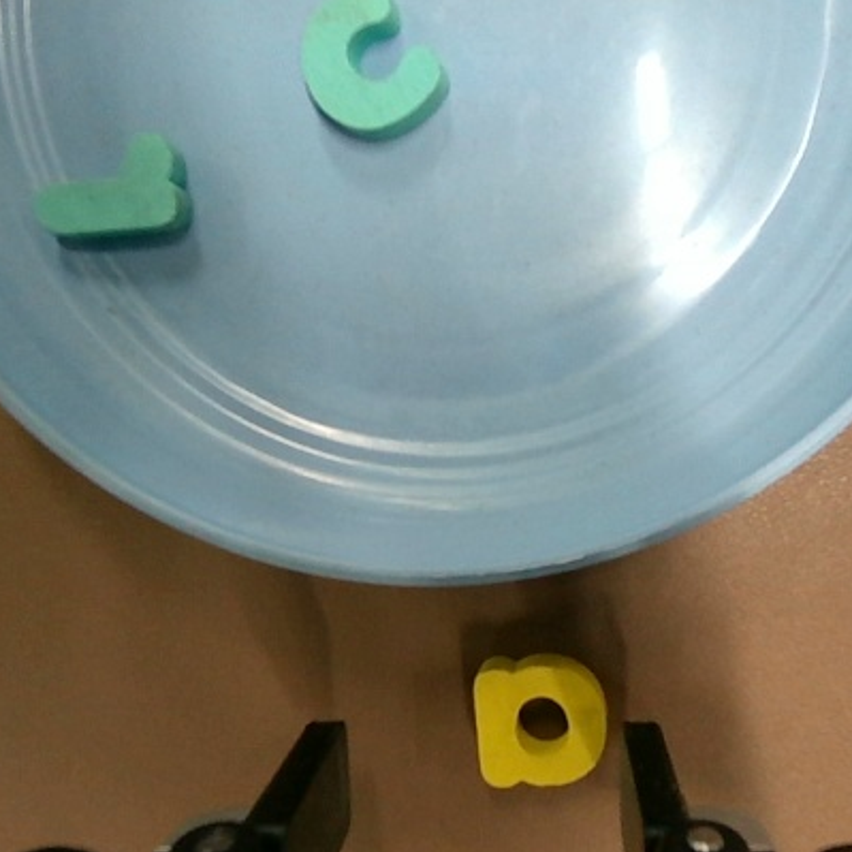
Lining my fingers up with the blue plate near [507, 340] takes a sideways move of 0.005 m right.
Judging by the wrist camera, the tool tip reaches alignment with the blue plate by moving up.
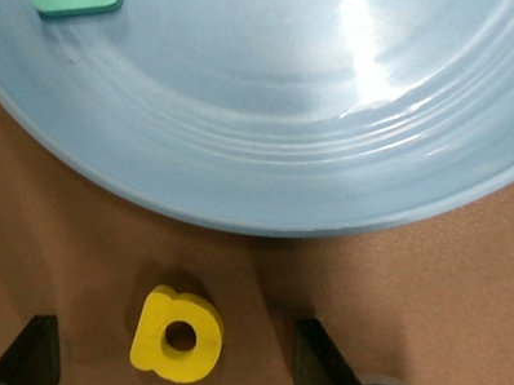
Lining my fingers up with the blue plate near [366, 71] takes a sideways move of 0.054 m right.
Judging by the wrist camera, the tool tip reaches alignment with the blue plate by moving up.
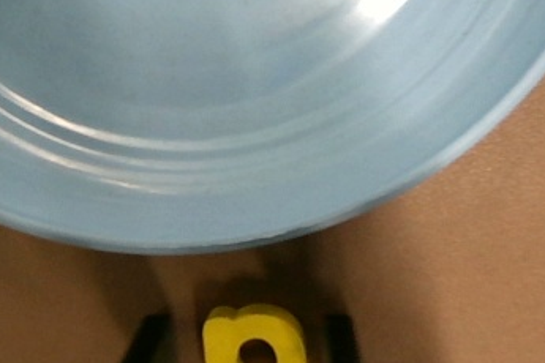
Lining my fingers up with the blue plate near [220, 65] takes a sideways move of 0.005 m left.
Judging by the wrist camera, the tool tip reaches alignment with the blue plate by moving up.
